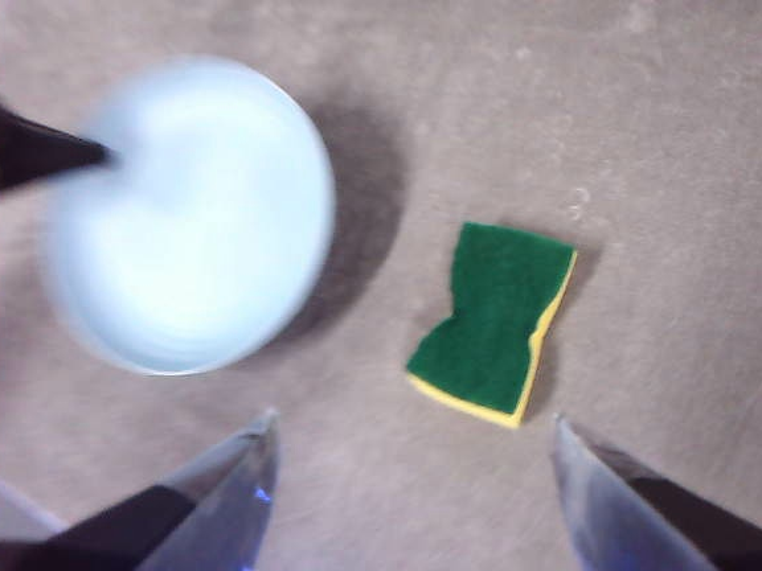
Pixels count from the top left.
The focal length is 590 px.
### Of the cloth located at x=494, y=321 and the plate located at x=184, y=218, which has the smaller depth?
Between the plate located at x=184, y=218 and the cloth located at x=494, y=321, the nearer to the camera turns out to be the cloth.

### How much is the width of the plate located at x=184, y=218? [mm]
The plate located at x=184, y=218 is roughly 170 mm across.

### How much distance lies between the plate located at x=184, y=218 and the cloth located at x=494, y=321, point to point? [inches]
The distance of the plate located at x=184, y=218 from the cloth located at x=494, y=321 is about 9.4 in.

